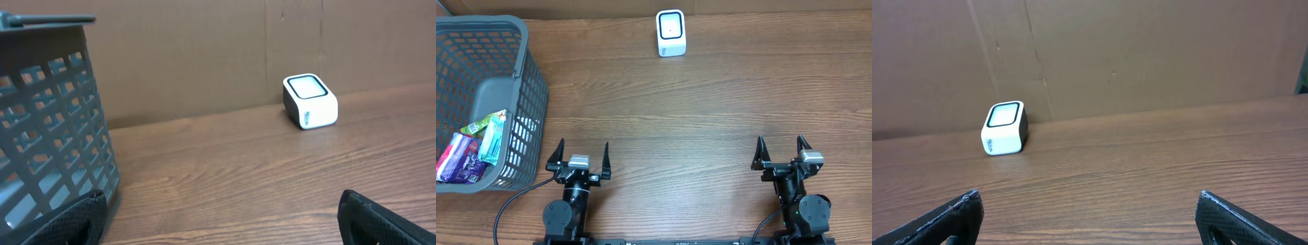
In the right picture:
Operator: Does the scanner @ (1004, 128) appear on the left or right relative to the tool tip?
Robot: left
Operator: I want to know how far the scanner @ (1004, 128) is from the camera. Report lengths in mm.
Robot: 502
